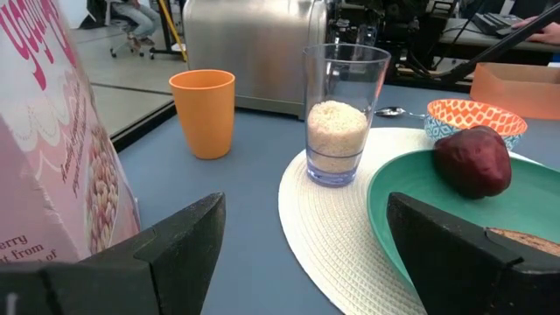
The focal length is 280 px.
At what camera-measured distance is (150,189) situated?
13.08 inches

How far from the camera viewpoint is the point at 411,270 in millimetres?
95

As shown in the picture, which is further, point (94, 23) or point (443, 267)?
point (94, 23)

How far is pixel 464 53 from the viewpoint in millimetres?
914

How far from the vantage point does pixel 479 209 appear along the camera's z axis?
301 mm

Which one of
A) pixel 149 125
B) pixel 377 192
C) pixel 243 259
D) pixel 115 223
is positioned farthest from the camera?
pixel 149 125

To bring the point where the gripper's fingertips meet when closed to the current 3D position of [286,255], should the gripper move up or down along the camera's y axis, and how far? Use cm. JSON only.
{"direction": "down", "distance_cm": 6.7}

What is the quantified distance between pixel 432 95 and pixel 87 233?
688 mm

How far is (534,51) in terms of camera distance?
834 millimetres

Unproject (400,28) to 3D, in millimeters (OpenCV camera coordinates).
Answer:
(259, -291, 617)

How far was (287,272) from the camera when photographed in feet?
0.789

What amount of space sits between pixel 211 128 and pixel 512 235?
31.9 cm

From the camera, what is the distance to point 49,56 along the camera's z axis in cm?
13.1

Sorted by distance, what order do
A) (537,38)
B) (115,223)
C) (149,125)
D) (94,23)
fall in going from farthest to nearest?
(94,23) > (537,38) > (149,125) > (115,223)

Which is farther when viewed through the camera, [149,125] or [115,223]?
[149,125]

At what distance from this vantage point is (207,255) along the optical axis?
0.291ft

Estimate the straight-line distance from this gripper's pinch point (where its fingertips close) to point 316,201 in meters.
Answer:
0.214

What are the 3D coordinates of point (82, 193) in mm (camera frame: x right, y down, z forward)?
(-86, 14, 121)

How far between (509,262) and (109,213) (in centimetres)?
18.2

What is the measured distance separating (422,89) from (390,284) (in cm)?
56.8

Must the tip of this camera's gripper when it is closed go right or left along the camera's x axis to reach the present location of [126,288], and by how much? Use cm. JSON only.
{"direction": "left", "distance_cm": 3.9}

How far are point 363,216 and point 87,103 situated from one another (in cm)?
26.3

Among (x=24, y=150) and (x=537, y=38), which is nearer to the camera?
(x=24, y=150)

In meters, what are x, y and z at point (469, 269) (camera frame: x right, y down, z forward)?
(0.046, 0.027, 0.068)

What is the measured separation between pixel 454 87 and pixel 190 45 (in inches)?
23.59

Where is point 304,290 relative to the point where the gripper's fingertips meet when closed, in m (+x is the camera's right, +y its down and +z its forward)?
(0.007, 0.085, 0.116)

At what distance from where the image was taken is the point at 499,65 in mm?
612
